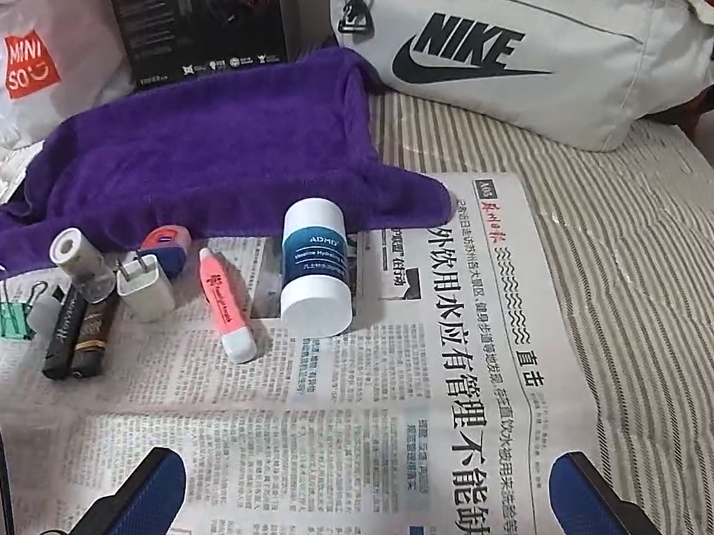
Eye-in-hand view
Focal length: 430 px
### Is the width of the bottle near column 315, row 247 smaller than 20 mm?
A: Yes B: No
B

### pick left or right: which way must the purple towel near column 214, row 156 move to be horizontally centred in the image?
A: right B: left
A

### Looking from the bottle near column 315, row 247 in the image, is the purple towel near column 214, row 156 up or down?
A: up B: down
A

### Tell me whether the bottle near column 315, row 247 has to head closer to the camera or farther from the camera to reach the purple towel near column 214, row 156.
A: farther B: closer
A

